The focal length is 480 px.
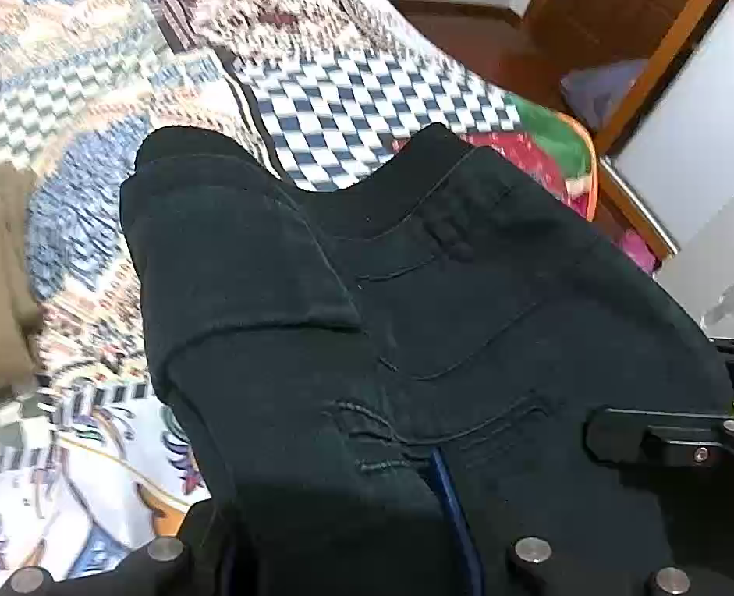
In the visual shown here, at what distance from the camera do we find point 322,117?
1.041 feet

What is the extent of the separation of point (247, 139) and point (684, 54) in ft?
4.161

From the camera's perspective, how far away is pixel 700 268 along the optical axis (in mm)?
861

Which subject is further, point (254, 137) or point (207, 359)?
point (254, 137)

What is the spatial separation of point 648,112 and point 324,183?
1279mm

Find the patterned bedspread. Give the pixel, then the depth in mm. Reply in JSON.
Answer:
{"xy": [100, 70], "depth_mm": 340}

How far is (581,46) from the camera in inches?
68.32

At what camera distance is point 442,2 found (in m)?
1.797

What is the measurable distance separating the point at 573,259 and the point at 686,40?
123.1 centimetres

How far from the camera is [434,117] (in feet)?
1.216

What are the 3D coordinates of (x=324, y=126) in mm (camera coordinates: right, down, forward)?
(-28, -118, 313)

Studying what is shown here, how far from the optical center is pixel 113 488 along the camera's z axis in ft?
0.525

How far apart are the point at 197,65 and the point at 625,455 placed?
1.152 feet

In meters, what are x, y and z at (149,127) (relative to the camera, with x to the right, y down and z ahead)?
(-0.134, -0.109, 0.264)

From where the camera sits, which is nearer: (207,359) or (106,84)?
(207,359)

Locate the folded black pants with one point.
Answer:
(427, 319)

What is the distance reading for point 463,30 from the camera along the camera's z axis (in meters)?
1.793

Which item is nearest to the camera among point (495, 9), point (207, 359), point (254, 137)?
point (207, 359)

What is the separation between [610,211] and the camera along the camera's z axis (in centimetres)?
130.6
